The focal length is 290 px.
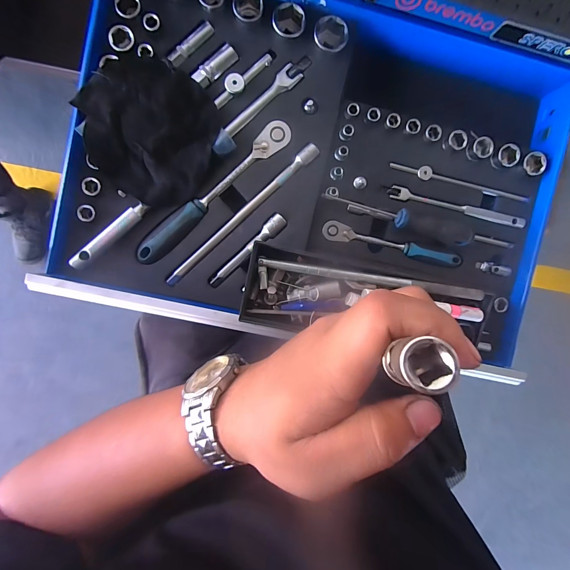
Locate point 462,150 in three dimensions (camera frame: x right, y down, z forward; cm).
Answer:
(22.9, -17.5, 37.2)

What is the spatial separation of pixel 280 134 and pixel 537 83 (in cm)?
37.1

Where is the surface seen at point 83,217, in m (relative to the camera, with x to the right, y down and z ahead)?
(-0.236, -0.081, 0.337)

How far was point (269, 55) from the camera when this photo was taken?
0.341m

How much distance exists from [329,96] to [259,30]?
0.113 metres

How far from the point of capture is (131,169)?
1.114 ft

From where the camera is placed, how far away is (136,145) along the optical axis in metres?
0.329

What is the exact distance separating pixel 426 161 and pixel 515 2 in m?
0.161

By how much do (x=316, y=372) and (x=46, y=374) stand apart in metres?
1.564

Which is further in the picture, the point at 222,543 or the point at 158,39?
the point at 158,39

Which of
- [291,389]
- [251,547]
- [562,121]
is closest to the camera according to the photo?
[291,389]

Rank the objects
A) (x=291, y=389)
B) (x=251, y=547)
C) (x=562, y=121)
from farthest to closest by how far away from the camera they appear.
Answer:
(x=562, y=121), (x=251, y=547), (x=291, y=389)

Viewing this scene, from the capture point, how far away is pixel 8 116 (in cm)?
102.4

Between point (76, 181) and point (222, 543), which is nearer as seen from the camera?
point (222, 543)

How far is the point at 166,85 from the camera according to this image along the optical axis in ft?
1.063

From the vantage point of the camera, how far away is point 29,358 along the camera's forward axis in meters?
1.227

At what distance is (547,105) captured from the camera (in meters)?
0.395

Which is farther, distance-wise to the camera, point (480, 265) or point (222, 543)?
point (480, 265)

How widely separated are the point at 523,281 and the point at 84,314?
145.9 centimetres

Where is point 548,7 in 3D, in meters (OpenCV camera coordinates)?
(0.265, -0.280, 0.285)

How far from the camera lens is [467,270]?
397 mm

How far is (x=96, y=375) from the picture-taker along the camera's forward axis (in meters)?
1.302

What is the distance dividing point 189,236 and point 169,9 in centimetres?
26.8
